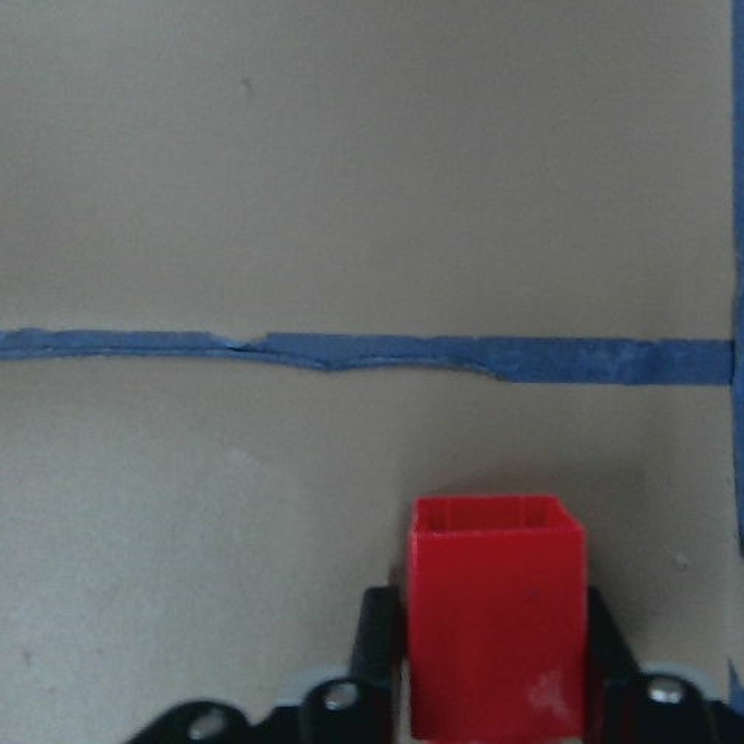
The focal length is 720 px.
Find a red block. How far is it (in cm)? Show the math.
Position in the image: (497, 564)
Edges: (410, 618), (586, 618)
Span in pixels = 586 − 410 = 176 px
Real span ≈ 3.2 cm
Depth = focal length × real span ÷ span in pixels = 720 × 3.2 ÷ 176 = 13.1 cm
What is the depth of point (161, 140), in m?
0.162
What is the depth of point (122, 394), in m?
0.161
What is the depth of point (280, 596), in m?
0.160
